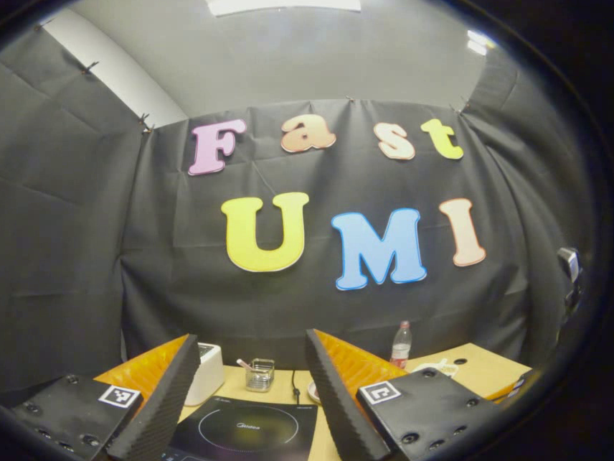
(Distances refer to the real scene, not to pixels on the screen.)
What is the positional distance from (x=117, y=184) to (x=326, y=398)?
4.228 ft

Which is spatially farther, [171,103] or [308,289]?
[171,103]

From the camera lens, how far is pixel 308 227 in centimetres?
91.0

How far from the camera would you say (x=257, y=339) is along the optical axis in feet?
2.604

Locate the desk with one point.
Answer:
(486, 364)

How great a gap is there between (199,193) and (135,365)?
1.001m

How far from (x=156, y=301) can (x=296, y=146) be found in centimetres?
103.6

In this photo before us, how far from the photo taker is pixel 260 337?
0.797 m

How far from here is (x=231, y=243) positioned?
87.8 cm

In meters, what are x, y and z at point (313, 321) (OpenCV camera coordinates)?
(0.040, 0.390, 0.821)

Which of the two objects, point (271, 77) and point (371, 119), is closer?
point (371, 119)

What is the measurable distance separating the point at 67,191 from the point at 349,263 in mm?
1226

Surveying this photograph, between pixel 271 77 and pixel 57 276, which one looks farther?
pixel 271 77

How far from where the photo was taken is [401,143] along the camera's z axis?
40.78 inches

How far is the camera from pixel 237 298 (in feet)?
2.717

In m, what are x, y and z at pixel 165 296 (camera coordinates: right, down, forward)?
(-0.587, 0.325, 0.800)

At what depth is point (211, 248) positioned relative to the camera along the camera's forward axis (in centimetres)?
87.2

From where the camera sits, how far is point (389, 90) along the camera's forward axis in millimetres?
2025
